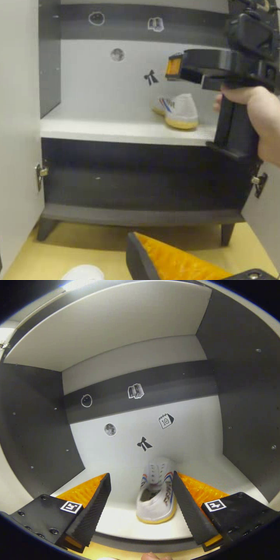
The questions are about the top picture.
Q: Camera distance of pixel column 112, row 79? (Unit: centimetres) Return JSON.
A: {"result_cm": 66.8}
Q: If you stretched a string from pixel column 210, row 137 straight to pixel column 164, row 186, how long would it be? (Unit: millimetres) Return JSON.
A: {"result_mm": 224}
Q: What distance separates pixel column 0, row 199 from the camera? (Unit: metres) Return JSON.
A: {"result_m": 0.302}
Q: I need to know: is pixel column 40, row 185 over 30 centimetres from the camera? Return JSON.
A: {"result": true}
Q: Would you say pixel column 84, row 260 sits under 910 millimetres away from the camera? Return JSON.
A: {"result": true}
